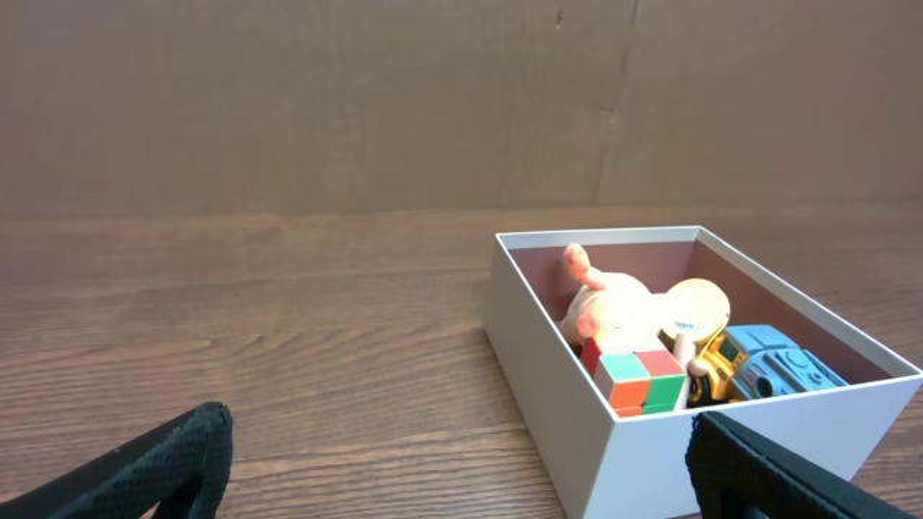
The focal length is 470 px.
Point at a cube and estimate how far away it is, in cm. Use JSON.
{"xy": [623, 379], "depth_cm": 29.0}
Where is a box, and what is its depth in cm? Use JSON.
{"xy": [613, 459], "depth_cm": 22.0}
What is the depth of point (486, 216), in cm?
61.7
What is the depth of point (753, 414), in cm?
22.6
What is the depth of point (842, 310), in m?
0.476
